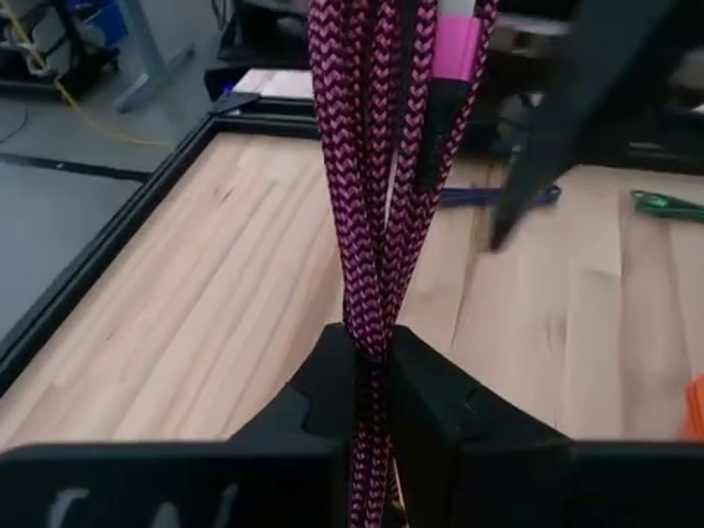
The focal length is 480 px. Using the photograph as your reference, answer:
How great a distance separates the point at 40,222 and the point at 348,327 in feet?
7.883

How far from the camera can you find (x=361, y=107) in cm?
8.0

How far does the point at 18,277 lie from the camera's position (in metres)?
1.819

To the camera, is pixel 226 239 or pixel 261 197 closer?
pixel 226 239

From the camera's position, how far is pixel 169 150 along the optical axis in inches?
91.48

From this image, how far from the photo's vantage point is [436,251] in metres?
0.501

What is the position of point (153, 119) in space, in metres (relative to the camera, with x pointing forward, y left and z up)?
(2.538, 1.088, 0.789)

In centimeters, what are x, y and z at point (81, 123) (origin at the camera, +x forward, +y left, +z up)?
(258.7, 152.5, 78.9)

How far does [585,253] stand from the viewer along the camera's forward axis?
1.576ft

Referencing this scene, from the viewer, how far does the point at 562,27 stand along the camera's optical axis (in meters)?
0.146

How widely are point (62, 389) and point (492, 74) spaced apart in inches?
17.78

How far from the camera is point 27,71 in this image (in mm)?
2771

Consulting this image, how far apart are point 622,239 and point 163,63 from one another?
2.983 metres

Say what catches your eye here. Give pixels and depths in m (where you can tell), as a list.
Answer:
- looped cable [365,330]
- pink plug [456,43]: 0.084 m

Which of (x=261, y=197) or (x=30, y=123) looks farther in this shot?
(x=30, y=123)

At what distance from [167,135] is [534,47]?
2.560m

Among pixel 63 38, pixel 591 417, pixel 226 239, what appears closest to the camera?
pixel 591 417

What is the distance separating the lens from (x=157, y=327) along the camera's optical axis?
0.467 metres
